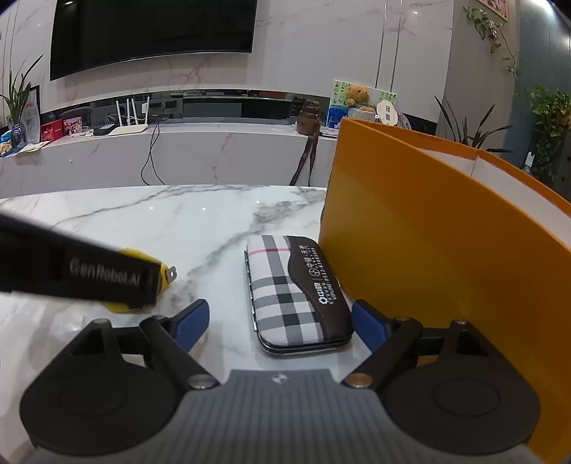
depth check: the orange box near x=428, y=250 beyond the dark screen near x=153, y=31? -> No.
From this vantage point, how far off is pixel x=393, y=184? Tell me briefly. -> The range from the camera to pixel x=393, y=184 is 5.1 inches.
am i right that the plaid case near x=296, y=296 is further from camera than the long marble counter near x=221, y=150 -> No.
